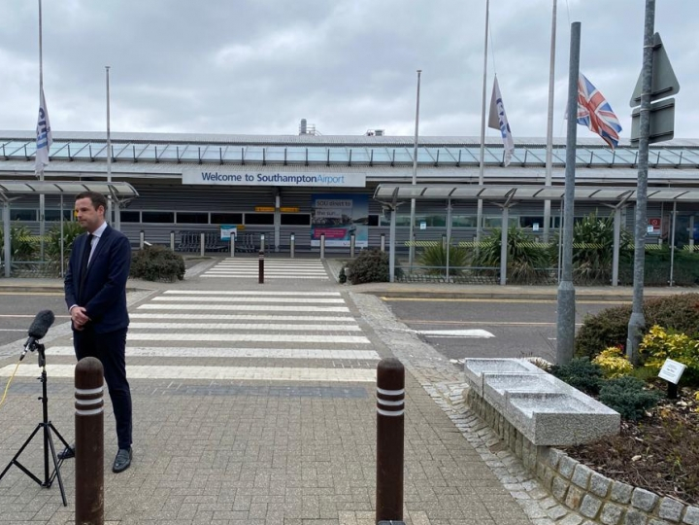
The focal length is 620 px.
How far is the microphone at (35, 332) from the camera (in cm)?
423.8
